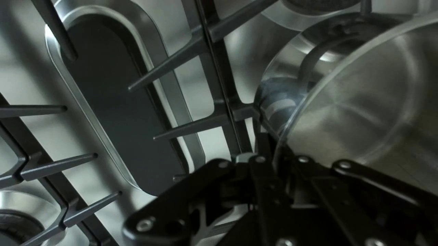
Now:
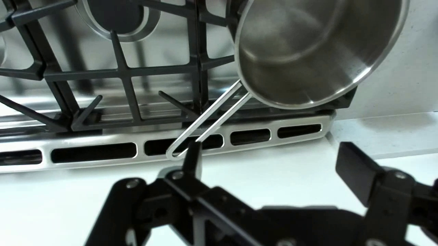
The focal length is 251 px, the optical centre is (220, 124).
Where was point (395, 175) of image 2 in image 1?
on the gripper
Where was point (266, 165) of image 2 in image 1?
out of view
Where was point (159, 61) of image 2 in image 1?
hidden
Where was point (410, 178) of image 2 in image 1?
on the gripper
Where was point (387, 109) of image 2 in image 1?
out of view
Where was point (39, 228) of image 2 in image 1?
out of view
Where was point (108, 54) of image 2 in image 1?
hidden
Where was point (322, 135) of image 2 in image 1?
out of view
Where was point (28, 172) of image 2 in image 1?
out of view
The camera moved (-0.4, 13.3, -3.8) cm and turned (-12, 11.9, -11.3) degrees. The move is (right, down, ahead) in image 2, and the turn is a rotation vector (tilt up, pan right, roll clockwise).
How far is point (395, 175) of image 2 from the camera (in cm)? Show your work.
Match in image 1: it moves with the camera, so can't triangulate
Depth by eye ≈ 11.5 cm
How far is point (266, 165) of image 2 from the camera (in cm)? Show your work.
Match in image 1: out of view, so can't triangulate
Depth by eye ≈ 47.8 cm
